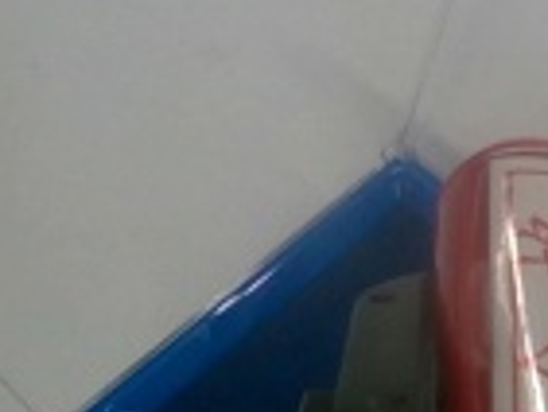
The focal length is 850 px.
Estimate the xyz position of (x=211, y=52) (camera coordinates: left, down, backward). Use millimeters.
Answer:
(14, -38, -223)

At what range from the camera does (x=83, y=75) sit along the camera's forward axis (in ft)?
0.734

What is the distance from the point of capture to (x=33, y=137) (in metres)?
0.215

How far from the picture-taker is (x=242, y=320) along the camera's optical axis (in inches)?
6.37

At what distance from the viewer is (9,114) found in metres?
0.219

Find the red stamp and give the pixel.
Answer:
(534,347)

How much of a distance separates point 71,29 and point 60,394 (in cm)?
10.0

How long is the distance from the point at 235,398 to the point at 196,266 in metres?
0.042

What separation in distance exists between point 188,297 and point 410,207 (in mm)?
51

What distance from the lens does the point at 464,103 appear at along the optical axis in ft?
0.673

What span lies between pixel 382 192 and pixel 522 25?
7.5cm

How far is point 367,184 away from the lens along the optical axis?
17.5 cm

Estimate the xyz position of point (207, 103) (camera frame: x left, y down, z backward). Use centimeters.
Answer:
(1.4, -2.4, -21.4)

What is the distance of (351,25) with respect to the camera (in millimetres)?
223

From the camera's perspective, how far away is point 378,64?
215mm
